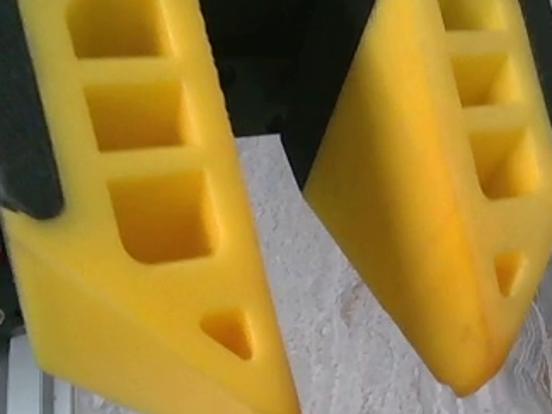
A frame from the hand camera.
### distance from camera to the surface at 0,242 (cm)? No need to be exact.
46 cm

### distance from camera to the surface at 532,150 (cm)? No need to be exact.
9 cm

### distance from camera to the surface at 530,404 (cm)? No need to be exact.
33 cm

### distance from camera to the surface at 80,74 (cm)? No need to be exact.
8 cm

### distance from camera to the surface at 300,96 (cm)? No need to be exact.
14 cm

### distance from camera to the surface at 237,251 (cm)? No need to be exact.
8 cm

